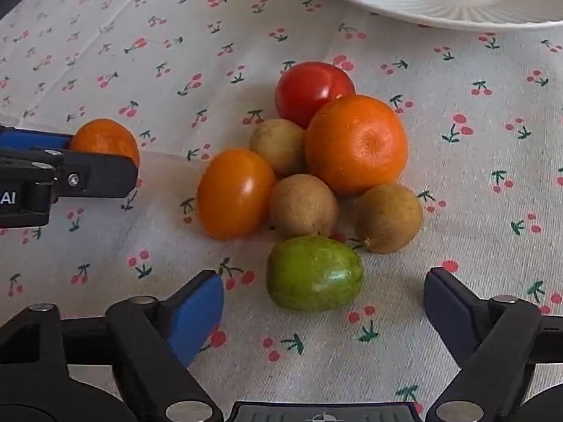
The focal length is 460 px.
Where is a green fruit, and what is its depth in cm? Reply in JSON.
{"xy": [312, 273], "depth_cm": 15.3}
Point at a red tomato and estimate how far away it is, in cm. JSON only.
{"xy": [309, 86], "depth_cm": 20.4}
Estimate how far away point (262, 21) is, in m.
0.288
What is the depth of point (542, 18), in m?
0.225
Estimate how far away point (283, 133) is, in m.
0.196
